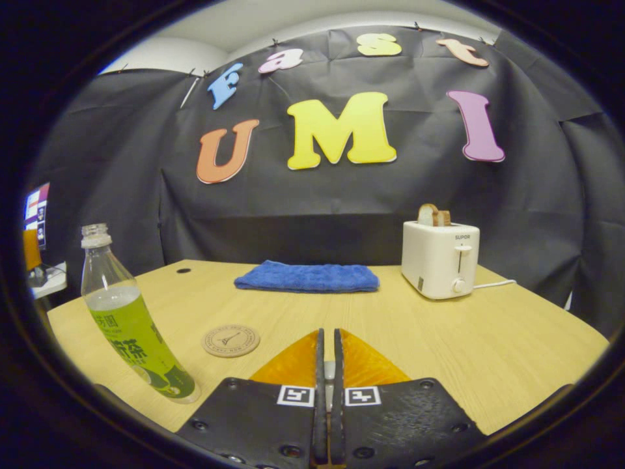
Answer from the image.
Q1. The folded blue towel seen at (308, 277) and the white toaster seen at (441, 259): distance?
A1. Approximately 12.3 inches.

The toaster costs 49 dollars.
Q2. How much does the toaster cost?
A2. The toaster costs 49 dollars.

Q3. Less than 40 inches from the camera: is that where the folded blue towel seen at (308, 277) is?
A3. Yes.

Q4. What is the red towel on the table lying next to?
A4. The towel is blue, not red.

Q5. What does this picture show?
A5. A robot gripper faces a wooden table holding a bottle, a round coaster, a towel and a toaster, with colorful letters on a black backdrop behind.

